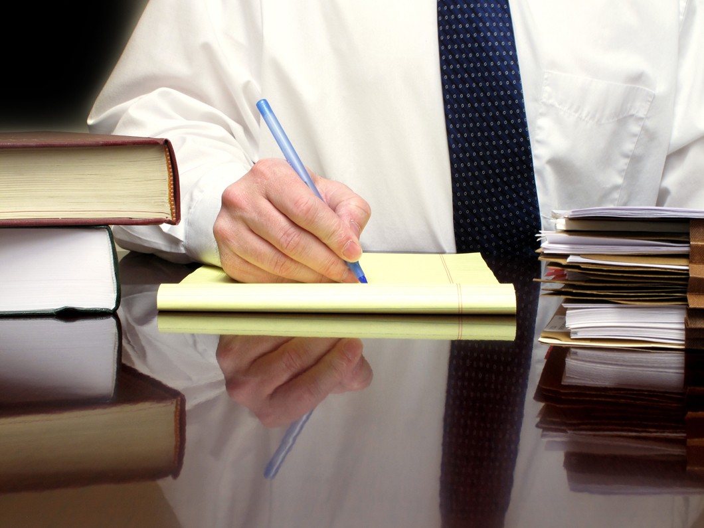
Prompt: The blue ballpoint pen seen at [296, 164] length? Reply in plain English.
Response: The physical length of the blue ballpoint pen seen at [296, 164] comes to roughly 132 millimeters.

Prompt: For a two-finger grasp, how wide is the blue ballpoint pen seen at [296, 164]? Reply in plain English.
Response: Side to side, the width of the blue ballpoint pen seen at [296, 164] is about 7 millimeters.

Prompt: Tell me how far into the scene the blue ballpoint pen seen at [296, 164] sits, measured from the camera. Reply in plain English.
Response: Relative to the camera, the blue ballpoint pen seen at [296, 164] sits at a depth of 668 millimeters.

